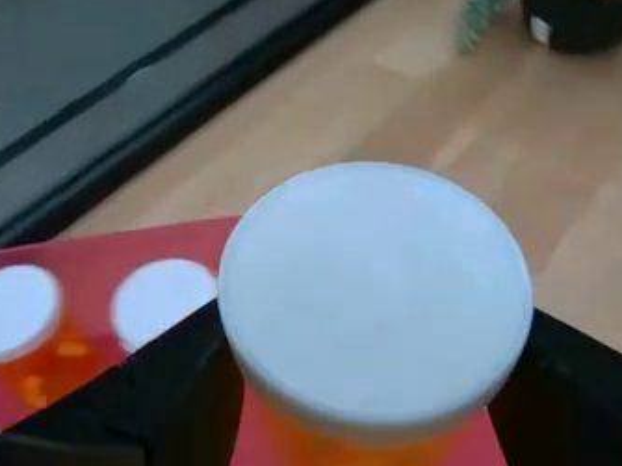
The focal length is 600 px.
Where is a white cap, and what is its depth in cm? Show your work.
Pixel: (377, 281)
Opposite edges: (238, 225), (507, 371)
Span in the image = √((507 - 238)² + (371 - 225)²) = 306 px
True span ≈ 4.3 cm
Depth = focal length · true span / span in the image = 600 · 4.3 / 306 = 8.4 cm
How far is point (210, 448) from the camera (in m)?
0.081
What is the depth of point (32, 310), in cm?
25.2
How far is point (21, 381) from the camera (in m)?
0.268
